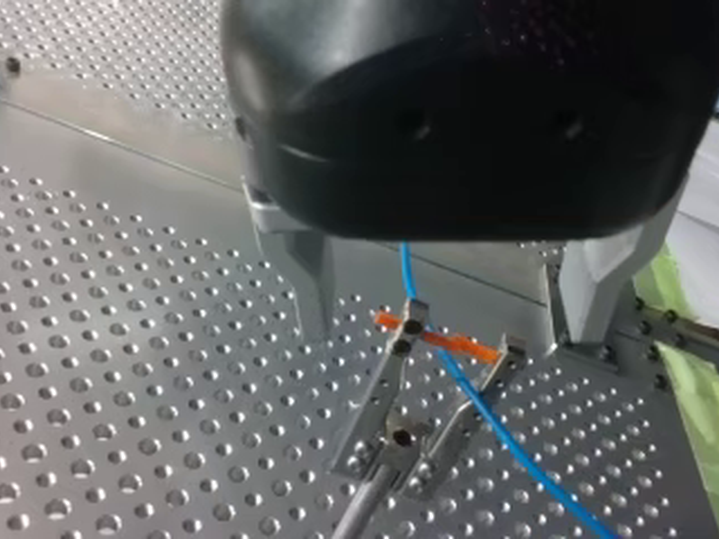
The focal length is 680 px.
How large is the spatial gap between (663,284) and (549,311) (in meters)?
0.157

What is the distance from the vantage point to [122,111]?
19.96 inches

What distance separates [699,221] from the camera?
2.355 ft

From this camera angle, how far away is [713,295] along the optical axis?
1.944 feet

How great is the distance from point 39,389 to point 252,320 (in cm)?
11.5

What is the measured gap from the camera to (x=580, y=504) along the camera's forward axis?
35.4 cm

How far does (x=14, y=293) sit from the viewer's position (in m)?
0.346

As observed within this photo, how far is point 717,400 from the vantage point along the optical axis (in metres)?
0.461

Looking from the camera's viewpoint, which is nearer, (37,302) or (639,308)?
(37,302)

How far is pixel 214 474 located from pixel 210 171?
0.806 feet

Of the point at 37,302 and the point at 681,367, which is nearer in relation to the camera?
the point at 37,302

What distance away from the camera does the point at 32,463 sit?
0.281 m

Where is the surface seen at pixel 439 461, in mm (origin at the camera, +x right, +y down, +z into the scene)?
(22, 53, 186)

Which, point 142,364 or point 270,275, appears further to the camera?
point 270,275

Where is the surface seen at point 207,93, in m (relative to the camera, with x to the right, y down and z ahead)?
(-0.123, -0.144, 0.572)

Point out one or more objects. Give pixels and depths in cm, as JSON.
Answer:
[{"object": "fork clip", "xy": [401, 434], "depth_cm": 19.1}]

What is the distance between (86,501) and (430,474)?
0.158m

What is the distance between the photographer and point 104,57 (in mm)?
562
